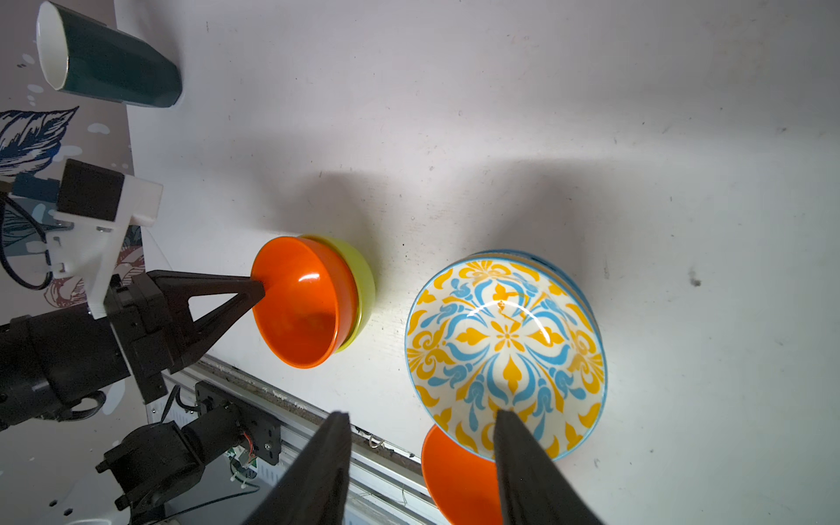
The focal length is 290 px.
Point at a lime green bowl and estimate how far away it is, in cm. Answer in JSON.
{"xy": [360, 268], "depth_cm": 27.8}
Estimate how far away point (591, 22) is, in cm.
21.0
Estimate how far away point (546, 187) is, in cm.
23.7
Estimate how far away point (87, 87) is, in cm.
33.6
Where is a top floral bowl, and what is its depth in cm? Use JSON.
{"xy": [503, 336], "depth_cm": 21.9}
